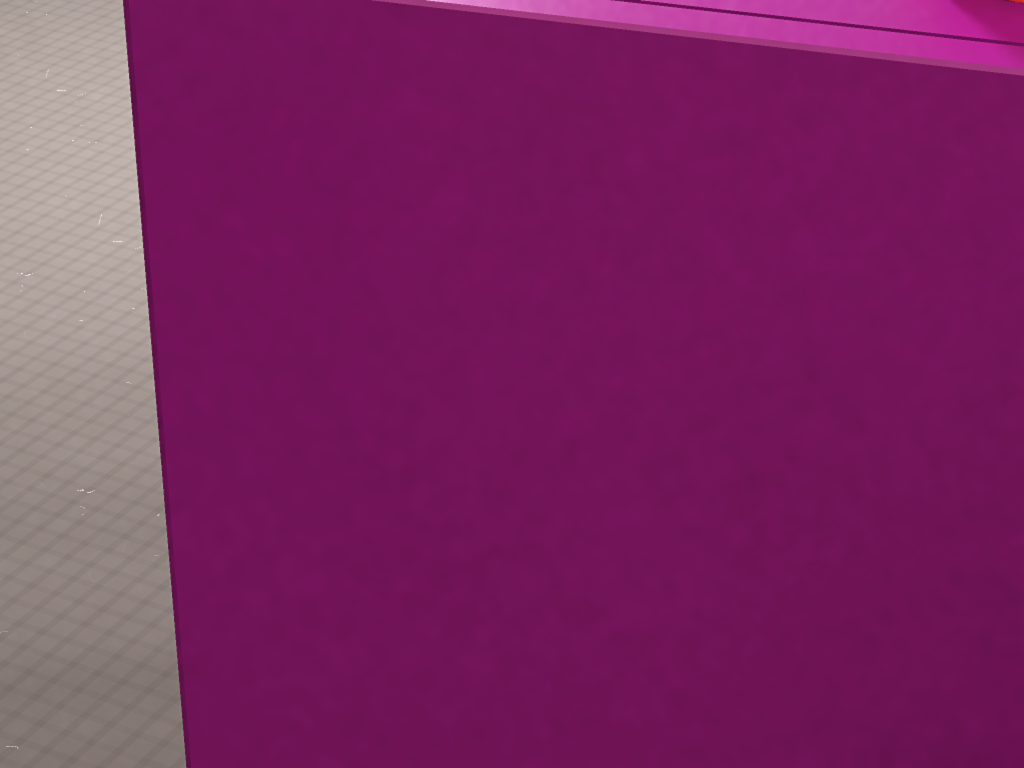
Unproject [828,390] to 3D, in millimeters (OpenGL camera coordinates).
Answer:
(68, -1, -500)

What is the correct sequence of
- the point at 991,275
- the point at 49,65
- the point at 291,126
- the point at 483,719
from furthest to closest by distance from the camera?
1. the point at 49,65
2. the point at 483,719
3. the point at 291,126
4. the point at 991,275

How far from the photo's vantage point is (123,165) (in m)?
1.617

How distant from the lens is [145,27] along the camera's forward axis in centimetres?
50.9

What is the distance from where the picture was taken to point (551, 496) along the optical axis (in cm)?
53.5

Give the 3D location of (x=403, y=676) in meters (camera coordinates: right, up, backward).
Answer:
(-0.027, -0.072, -0.574)

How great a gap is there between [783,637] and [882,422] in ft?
0.207

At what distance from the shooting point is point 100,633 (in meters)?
1.133

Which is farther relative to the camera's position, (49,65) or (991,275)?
(49,65)

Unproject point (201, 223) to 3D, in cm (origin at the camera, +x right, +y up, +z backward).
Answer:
(-7.1, 3.6, -52.9)

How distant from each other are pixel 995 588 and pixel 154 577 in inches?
28.60

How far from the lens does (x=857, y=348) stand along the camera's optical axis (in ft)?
1.617

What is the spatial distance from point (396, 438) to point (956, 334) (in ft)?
0.440

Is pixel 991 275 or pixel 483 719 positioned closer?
pixel 991 275

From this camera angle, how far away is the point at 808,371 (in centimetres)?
49.9

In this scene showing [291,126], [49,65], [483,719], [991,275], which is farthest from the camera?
[49,65]

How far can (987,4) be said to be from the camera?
48.5 cm

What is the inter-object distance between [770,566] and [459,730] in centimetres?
9.9

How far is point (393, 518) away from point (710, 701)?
0.086 m

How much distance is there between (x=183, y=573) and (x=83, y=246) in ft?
3.136

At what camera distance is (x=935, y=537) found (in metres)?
0.509

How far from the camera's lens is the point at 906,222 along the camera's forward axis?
0.476 m
